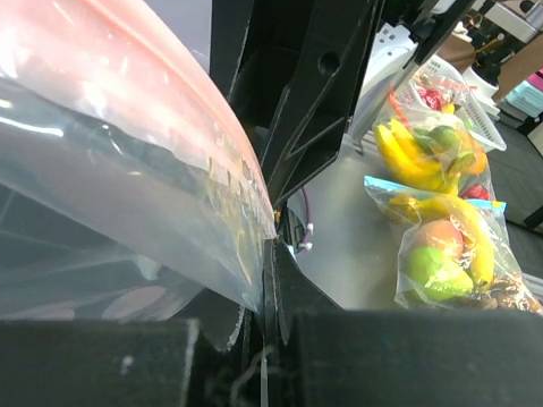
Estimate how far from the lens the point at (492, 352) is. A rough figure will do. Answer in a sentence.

The camera is separated from the point at (492, 352) by 3 cm.

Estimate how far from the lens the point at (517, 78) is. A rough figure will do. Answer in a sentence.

The camera is separated from the point at (517, 78) by 136 cm.

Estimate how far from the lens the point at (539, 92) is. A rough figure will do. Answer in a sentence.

The camera is separated from the point at (539, 92) by 440 cm.

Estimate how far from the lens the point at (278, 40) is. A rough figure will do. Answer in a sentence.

The camera is separated from the point at (278, 40) by 21 cm.

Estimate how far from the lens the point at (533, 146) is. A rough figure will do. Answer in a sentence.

The camera is separated from the point at (533, 146) by 460 cm.

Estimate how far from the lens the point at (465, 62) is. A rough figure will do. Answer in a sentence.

The camera is separated from the point at (465, 62) by 129 cm.

